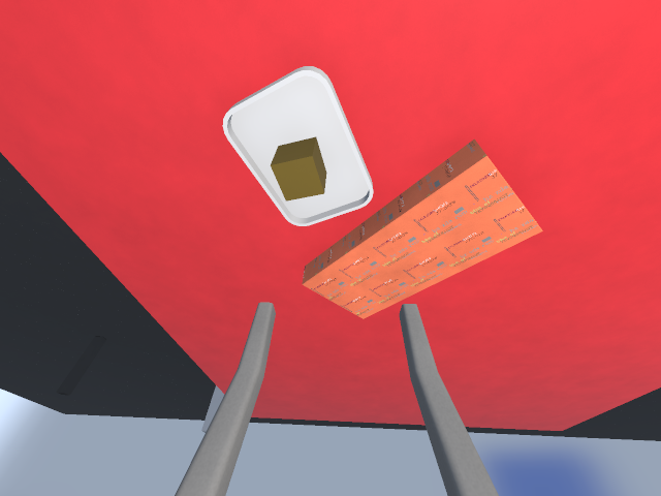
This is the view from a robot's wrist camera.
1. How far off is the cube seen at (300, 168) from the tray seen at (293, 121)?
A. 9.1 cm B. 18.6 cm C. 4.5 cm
C
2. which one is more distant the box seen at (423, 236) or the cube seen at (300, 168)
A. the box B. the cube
A
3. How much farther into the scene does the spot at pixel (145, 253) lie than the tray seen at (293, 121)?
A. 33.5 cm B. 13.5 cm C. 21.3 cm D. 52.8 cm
B
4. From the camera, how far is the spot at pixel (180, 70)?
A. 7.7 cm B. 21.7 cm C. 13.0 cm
B
